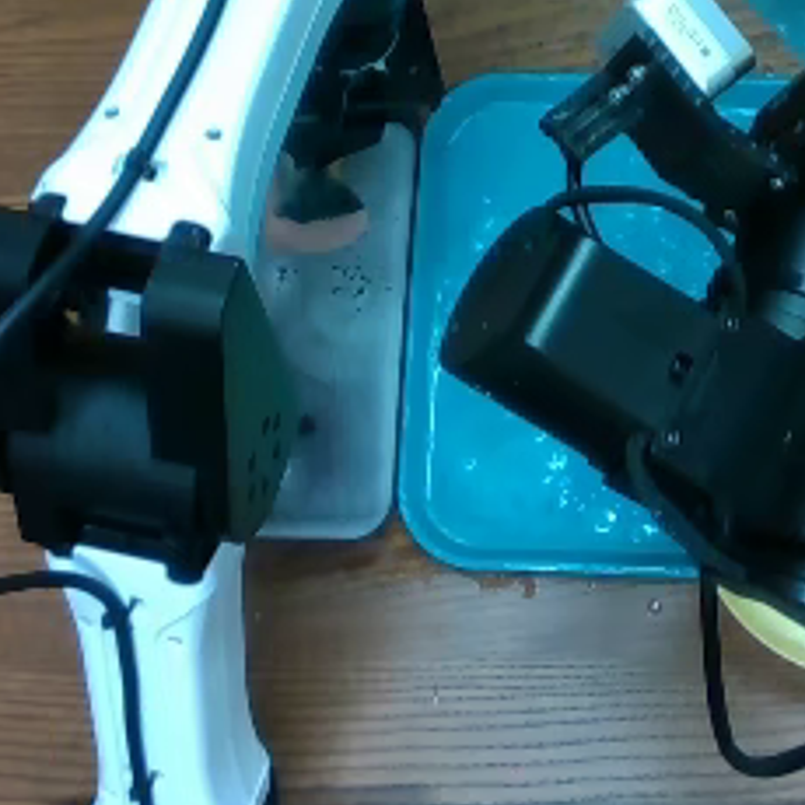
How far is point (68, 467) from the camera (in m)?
0.527
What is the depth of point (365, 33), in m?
0.697
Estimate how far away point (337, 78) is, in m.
0.716
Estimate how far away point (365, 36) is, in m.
0.696
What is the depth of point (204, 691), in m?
0.615
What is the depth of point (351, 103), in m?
0.731
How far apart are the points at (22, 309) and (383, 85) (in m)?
0.278
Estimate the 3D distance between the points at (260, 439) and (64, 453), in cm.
6.3
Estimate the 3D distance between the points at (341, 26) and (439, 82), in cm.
6.9
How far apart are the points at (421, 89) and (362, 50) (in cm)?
4.9
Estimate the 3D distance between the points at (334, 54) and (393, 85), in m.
0.047
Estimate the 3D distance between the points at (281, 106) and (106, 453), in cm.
13.0
